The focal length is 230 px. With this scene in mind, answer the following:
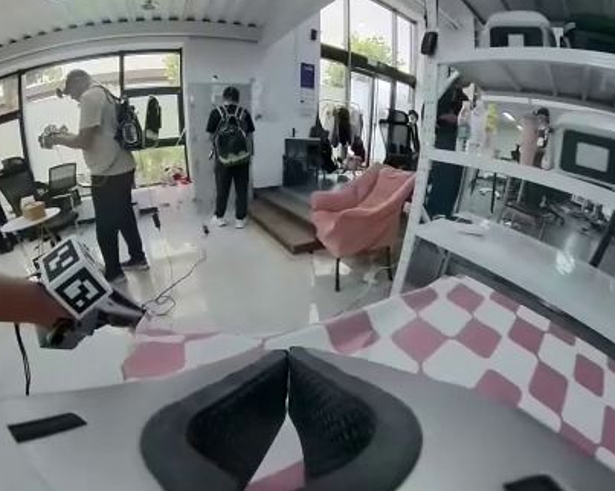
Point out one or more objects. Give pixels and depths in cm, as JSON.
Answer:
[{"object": "cloth", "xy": [476, 336], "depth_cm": 32.6}]

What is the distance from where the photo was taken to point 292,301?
60.79 inches

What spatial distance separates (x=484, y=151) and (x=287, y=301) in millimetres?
1375

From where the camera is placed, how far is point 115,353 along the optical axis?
39.12 inches

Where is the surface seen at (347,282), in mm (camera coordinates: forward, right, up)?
(1752, 305, -288)

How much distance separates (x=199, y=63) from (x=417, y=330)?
3931 mm

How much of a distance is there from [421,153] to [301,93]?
3.468 meters

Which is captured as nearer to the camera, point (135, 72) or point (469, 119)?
point (469, 119)

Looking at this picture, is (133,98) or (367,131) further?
(367,131)

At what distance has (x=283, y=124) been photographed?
356.0 cm

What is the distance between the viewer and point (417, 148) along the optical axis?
246.7 cm

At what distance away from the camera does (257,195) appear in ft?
11.100

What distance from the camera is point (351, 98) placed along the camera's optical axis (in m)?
4.266

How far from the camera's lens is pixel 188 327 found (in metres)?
1.261

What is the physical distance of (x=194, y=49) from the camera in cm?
242.8

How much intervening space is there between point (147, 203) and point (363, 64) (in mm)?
5005

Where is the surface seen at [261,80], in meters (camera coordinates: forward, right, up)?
(3.083, -0.696, 2.618)

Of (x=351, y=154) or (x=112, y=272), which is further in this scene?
(x=351, y=154)
